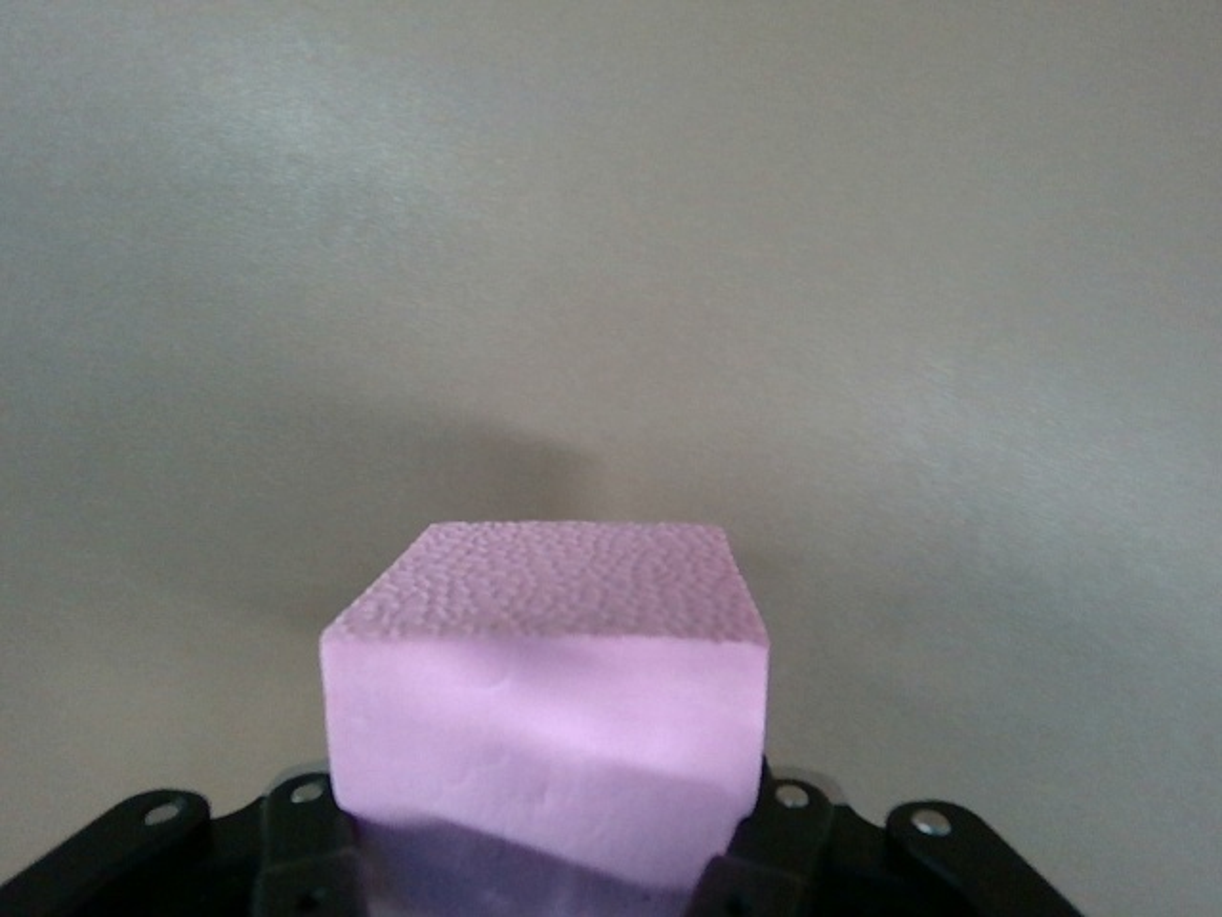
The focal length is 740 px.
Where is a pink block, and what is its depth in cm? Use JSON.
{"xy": [545, 686], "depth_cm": 10.1}
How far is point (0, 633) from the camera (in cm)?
22.6
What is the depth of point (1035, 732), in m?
0.229
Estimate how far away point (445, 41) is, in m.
0.198
